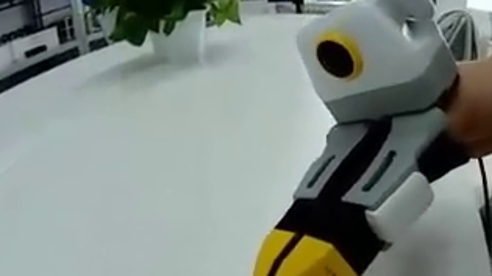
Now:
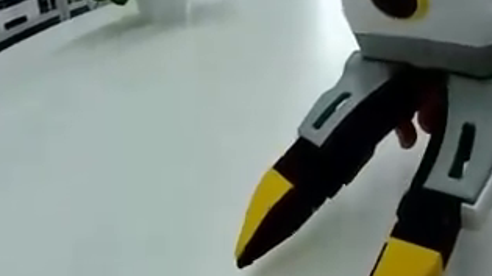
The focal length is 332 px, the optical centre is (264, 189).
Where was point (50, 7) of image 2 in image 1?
[69, 37]
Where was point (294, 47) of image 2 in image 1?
[295, 89]
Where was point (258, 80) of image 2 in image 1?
[259, 122]
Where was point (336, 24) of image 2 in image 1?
hidden
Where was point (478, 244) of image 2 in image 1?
[435, 261]
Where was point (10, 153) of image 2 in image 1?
[39, 181]
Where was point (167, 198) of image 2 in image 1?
[175, 225]
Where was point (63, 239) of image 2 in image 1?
[88, 255]
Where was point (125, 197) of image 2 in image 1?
[141, 223]
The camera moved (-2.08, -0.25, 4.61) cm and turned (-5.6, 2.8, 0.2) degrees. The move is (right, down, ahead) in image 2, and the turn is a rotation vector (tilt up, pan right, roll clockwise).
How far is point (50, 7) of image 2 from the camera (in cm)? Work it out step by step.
Match in image 1: (69, 37)
Lens distortion: too large to triangulate
Estimated depth ≈ 189.3 cm
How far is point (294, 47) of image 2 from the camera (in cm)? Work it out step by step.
Match in image 1: (295, 89)
Lens distortion: too large to triangulate
Estimated depth ≈ 46.8 cm
